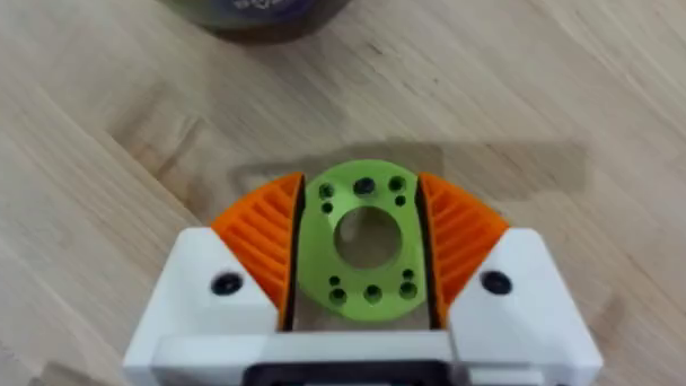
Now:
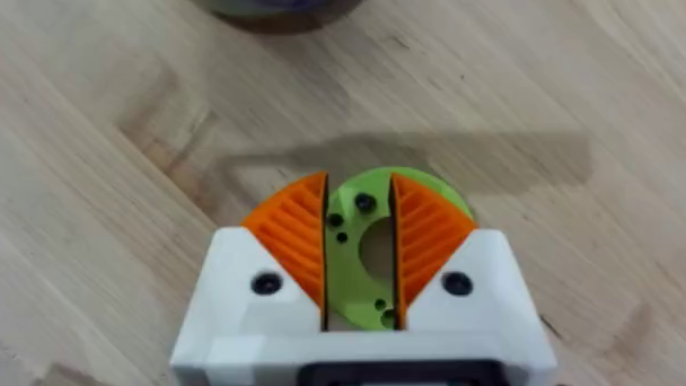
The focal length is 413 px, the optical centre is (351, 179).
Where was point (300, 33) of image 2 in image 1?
[282, 42]
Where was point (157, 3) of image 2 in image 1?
[147, 18]
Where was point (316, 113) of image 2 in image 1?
[298, 117]
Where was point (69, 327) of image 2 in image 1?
[65, 327]
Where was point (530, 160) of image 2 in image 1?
[503, 158]
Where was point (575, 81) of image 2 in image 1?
[543, 83]
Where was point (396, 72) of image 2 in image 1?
[373, 78]
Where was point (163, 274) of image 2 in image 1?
[154, 274]
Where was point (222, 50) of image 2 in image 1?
[209, 60]
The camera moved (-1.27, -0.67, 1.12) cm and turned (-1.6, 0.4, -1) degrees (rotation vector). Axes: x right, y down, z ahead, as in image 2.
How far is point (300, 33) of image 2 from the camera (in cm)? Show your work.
Match in image 1: (282, 42)
Lens distortion: small
With the camera's turn undone = (282, 42) rotated by (1.6, -0.4, 1) degrees = (281, 28)
Parallax in x = 281 − 300 = -19 px
Pixels from centre = 281 − 351 = -70 px
Depth = (focal length × move right − pixels from centre × move ahead) ÷ parallax = (413 × (-1.27) − (-70) × 1.12) ÷ (-19) = (-524.51 − (-78.4)) ÷ (-19) = -446.11 ÷ (-19) = 23.5 cm
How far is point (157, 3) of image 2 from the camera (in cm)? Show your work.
Match in image 1: (147, 18)
Lens distortion: small
With the camera's turn undone = (147, 18) rotated by (1.6, -0.4, 1) degrees = (144, 0)
Parallax in x = 144 − 157 = -13 px
Pixels from centre = 144 − 351 = -207 px
Depth = (focal length × move right − pixels from centre × move ahead) ÷ parallax = (413 × (-1.27) − (-207) × 1.12) ÷ (-13) = (-524.51 − (-231.84)) ÷ (-13) = -292.67 ÷ (-13) = 22.5 cm
